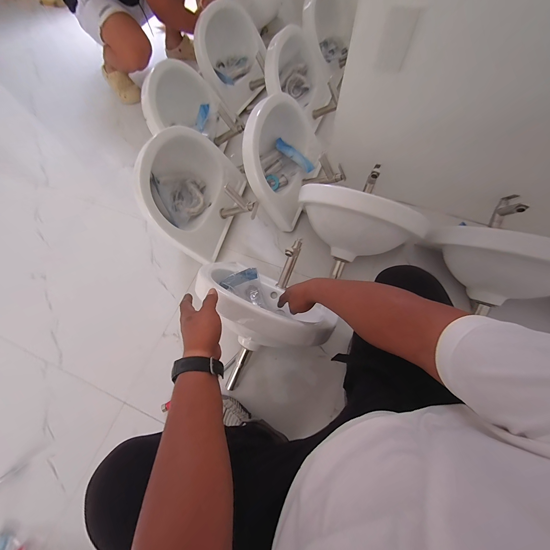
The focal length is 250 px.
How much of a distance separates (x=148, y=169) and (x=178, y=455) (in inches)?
28.23

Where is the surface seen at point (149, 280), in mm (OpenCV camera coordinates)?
(-472, 21, 932)

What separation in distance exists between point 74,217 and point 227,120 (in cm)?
76.5

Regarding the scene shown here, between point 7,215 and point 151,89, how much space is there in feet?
2.753

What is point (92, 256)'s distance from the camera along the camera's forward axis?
0.987 meters

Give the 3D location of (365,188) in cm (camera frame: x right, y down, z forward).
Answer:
(33.1, -31.5, 90.8)

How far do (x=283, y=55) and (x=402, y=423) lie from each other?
1370 mm

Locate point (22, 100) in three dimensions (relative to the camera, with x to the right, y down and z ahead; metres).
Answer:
(-1.543, -1.068, 1.518)

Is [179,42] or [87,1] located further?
[179,42]

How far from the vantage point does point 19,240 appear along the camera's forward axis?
1016mm

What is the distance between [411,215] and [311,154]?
1.677 feet

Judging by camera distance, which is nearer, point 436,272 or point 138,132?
point 436,272

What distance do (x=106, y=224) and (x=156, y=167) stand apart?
40.0 centimetres

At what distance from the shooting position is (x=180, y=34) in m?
1.397

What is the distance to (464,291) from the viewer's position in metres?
0.812

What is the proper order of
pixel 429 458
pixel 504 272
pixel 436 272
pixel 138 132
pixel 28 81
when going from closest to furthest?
pixel 429 458, pixel 504 272, pixel 436 272, pixel 138 132, pixel 28 81

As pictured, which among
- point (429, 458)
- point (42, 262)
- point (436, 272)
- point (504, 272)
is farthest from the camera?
point (42, 262)

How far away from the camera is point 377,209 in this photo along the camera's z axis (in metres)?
0.613

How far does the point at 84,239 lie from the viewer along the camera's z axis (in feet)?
3.335

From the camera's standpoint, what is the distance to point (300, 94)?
118.5 cm

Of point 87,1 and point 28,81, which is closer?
point 87,1

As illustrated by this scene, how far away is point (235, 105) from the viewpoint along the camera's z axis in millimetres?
1218

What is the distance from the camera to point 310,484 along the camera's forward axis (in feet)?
0.979
